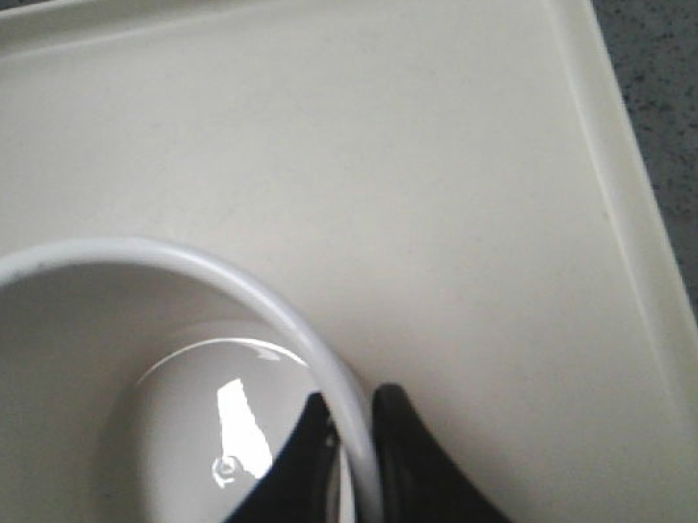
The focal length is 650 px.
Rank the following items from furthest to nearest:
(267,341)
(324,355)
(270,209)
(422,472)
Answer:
(270,209), (267,341), (324,355), (422,472)

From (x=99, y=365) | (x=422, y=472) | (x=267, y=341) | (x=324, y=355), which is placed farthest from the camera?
(x=267, y=341)

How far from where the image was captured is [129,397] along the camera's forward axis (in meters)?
0.176

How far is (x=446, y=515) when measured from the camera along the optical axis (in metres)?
0.074

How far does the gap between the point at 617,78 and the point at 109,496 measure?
19.8 centimetres

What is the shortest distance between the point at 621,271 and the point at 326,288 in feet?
0.296

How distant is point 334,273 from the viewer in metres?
0.202

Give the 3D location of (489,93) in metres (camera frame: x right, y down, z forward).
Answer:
(0.046, -0.055, 0.213)

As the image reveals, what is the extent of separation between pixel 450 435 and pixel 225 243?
0.298 feet

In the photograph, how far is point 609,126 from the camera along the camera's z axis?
7.99 inches

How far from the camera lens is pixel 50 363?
0.472 ft

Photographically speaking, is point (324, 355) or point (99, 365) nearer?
point (324, 355)

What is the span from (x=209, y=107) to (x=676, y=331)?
0.526 ft

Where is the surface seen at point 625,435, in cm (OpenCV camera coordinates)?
(8.0, 5.1, 18.9)

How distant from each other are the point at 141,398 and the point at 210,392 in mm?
19

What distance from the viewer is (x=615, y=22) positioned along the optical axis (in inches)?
8.61

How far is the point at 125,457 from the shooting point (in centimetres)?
17.3

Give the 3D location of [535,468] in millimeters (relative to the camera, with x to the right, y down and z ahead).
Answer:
(54, 60, 188)

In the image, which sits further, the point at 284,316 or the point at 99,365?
the point at 99,365

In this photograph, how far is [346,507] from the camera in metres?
0.100

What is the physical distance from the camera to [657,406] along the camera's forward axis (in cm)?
19.0

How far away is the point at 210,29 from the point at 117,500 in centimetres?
15.0
